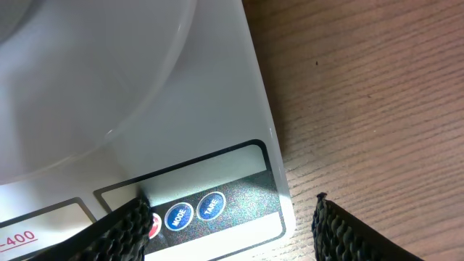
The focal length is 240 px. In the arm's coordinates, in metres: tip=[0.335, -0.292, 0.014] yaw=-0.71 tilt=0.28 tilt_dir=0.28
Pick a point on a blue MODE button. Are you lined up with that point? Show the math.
Blue MODE button: at (178, 216)
Where the gripper would land: (229, 207)
Offset right in the image ≈ -0.021 m
Offset up in the image ≈ -0.003 m
Image right, in the arm's axes = (cos(yaw), sin(yaw)) = (cos(-0.71), sin(-0.71)) = (0.758, -0.652)
Image up, in the arm's axes = (-sin(yaw), cos(yaw)) = (0.652, 0.758)
Move = offset right × image right + offset up × image up = -0.021 × (0.758, -0.652) + (-0.003) × (0.652, 0.758) = (-0.018, 0.011) m
New position = tip + move = (0.335, -0.292) + (-0.018, 0.011) = (0.317, -0.281) m
Length of the move = √((-0.018)² + 0.011²) = 0.021 m
Lined up (within 0.02 m)? 0.021 ≥ 0.02, so no
